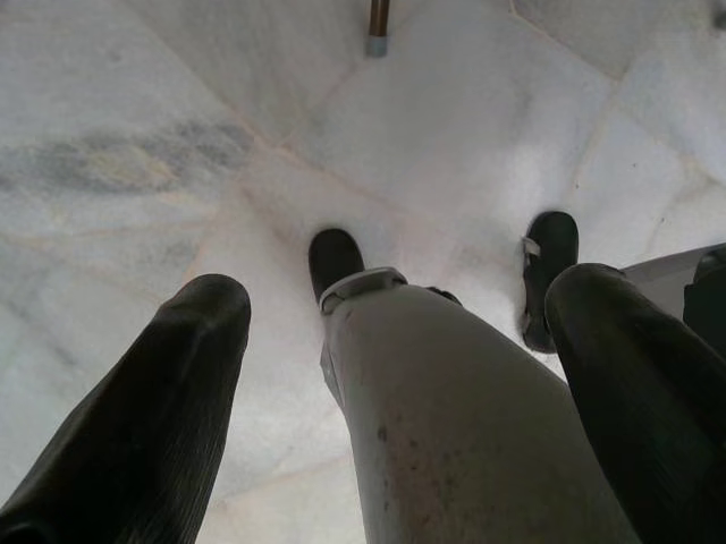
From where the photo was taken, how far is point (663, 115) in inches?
22.27

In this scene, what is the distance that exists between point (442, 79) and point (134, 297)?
17.43 inches

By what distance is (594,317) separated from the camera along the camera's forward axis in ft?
0.276

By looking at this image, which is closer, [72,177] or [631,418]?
[631,418]

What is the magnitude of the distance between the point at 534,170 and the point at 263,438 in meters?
0.473

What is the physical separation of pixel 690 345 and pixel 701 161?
0.651 meters

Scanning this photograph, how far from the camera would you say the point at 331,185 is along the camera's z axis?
0.543 meters

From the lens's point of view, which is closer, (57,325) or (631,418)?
(631,418)

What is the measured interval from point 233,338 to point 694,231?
68.2cm

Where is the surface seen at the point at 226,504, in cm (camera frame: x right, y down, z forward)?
(-18.1, 30.2, 59.3)

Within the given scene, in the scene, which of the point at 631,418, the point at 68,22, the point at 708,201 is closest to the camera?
the point at 631,418

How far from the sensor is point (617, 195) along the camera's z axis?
1.897 feet

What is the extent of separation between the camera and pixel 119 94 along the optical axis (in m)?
0.505

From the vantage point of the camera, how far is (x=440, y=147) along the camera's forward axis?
547mm

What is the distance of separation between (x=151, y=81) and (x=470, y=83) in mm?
358

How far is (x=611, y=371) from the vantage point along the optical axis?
0.076 meters

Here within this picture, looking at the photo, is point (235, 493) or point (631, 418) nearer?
point (631, 418)

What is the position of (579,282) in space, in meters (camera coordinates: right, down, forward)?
(0.043, 0.002, 0.094)

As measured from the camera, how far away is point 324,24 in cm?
50.9

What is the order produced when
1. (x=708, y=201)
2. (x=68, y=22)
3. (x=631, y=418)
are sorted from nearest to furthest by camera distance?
(x=631, y=418) → (x=68, y=22) → (x=708, y=201)

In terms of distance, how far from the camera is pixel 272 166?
1.750ft

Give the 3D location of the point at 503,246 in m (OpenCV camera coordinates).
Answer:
(0.169, -0.030, 0.575)

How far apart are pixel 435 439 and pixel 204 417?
4.9 cm
